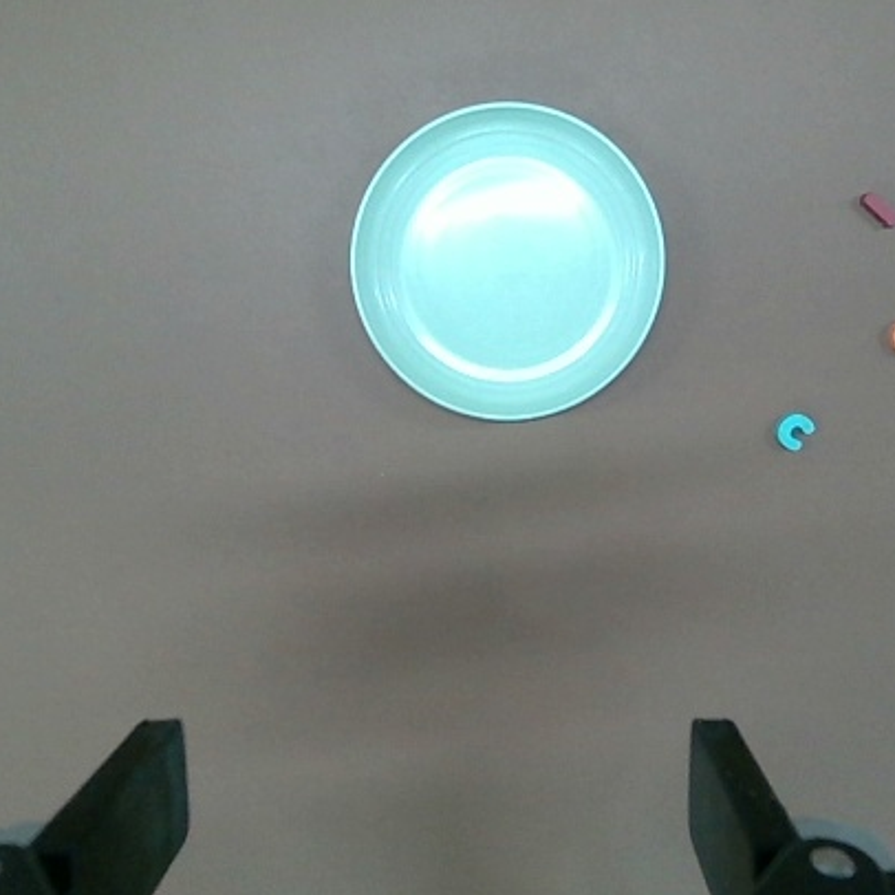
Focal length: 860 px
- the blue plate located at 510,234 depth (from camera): 55.3 centimeters
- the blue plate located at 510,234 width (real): 19.8 centimeters
